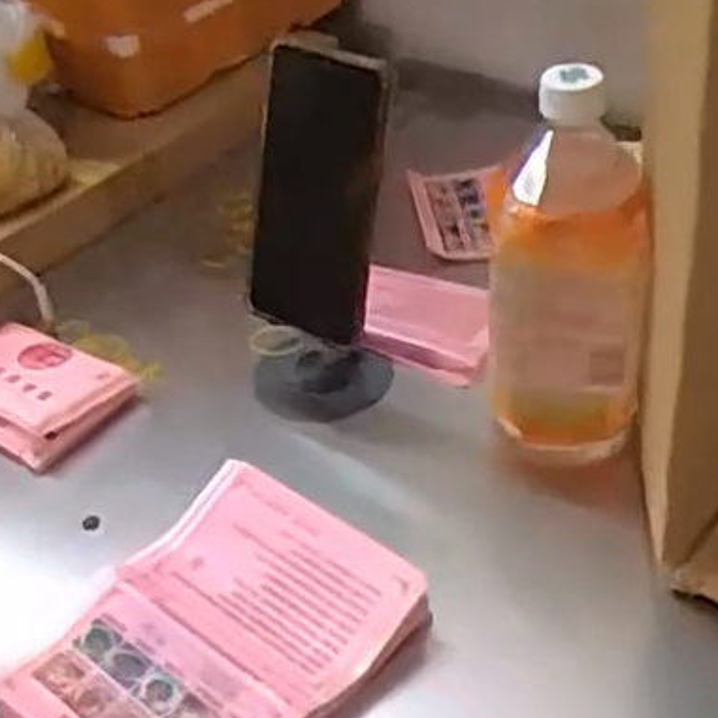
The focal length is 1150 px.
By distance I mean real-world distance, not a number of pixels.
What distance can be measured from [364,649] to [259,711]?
0.172 ft

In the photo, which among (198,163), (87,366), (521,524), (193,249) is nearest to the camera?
(521,524)

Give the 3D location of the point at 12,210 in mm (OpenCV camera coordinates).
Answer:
(-222, -95, 739)

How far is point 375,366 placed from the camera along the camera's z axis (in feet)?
2.238

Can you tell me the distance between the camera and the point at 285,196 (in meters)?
0.669

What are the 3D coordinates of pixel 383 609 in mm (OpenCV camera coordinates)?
(11, 112, 519)

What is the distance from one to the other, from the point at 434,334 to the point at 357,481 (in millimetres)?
124

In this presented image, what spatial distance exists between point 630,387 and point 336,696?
218 millimetres

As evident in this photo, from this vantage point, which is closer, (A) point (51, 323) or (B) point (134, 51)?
(A) point (51, 323)

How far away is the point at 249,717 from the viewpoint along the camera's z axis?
19.07 inches

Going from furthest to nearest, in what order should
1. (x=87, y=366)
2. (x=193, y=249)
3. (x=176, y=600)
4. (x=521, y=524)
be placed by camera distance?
(x=193, y=249) → (x=87, y=366) → (x=521, y=524) → (x=176, y=600)

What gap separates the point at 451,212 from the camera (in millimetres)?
831

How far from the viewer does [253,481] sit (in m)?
0.581

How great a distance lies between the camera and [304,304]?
69.5 centimetres

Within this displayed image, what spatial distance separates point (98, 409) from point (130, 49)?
0.293m

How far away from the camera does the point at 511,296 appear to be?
55.9cm

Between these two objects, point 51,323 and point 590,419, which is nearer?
point 590,419

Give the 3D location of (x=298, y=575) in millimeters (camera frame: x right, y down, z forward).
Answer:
(-28, 102, 546)

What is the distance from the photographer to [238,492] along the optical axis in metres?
0.578

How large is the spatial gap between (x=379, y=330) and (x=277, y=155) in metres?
0.127

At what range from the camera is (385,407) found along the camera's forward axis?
2.164 feet

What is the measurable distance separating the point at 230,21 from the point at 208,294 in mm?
219
